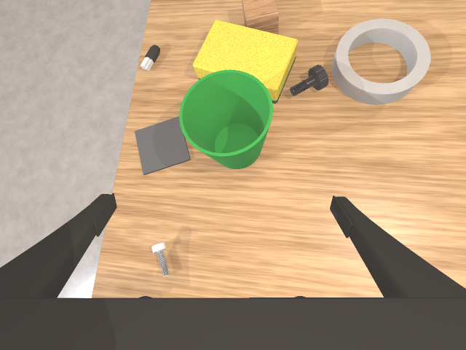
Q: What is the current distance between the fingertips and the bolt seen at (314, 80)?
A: Around 26.1 cm.
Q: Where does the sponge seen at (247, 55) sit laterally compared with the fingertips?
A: 2.7 cm to the right.
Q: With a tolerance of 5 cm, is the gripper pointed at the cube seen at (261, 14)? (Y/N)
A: N.
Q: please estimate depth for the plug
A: Around 37.5 cm.
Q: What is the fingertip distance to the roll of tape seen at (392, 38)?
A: Around 34.4 cm.
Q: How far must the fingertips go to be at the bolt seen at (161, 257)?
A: Around 21.7 cm.
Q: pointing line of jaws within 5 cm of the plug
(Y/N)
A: N.
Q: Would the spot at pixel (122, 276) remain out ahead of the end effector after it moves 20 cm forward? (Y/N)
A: N.
